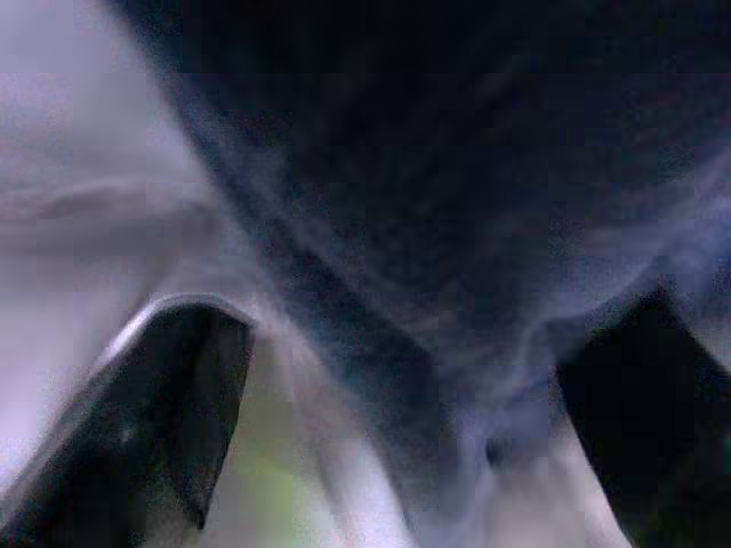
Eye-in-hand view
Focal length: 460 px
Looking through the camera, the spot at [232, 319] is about 74 millimeters away.
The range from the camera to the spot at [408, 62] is 67 millimeters.
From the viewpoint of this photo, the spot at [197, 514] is 69 millimeters away.
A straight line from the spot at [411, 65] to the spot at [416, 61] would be 1 millimeter long.
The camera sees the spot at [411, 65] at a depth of 67 millimeters.
